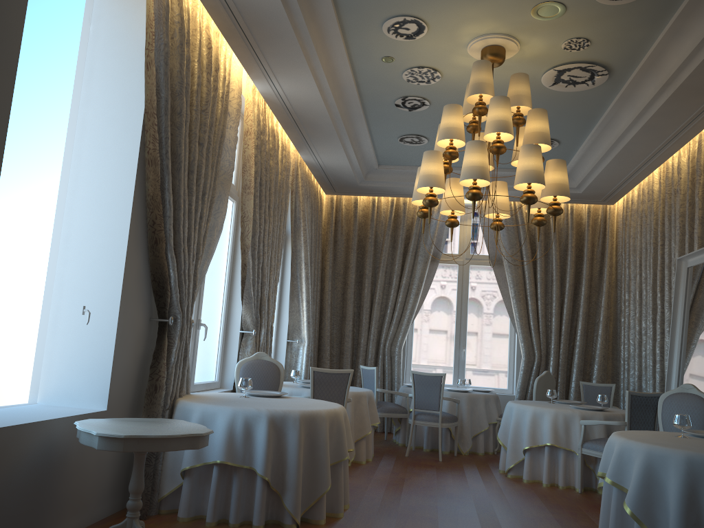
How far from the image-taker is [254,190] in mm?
7043

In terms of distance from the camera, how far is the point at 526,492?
6238 mm

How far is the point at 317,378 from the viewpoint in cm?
642

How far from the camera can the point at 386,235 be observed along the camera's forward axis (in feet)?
35.1

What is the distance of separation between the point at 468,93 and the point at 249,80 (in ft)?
8.52

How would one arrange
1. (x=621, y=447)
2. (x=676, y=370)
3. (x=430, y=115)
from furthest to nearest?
(x=430, y=115), (x=676, y=370), (x=621, y=447)

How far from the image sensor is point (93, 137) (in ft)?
15.2

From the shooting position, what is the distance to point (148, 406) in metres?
4.65

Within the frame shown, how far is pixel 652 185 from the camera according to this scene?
8749 mm

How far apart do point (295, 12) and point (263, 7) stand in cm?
29

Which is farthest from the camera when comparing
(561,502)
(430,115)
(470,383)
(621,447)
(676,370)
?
(470,383)

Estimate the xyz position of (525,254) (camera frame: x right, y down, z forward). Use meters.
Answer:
(2.94, -0.16, 10.34)

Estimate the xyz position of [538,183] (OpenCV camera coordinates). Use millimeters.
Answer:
(1599, -686, 5222)

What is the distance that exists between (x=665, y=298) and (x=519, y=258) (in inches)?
107

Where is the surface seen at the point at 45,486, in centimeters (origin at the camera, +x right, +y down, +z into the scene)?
(-184, 133, 365)

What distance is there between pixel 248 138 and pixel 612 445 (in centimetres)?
474

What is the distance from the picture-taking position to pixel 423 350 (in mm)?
17116

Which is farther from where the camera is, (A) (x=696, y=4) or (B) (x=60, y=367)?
(A) (x=696, y=4)

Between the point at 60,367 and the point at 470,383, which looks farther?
the point at 470,383

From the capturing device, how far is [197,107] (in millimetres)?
5200

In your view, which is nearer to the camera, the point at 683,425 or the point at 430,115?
the point at 683,425

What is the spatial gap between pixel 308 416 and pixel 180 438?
1.33 meters

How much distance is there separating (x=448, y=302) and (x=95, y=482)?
543 inches
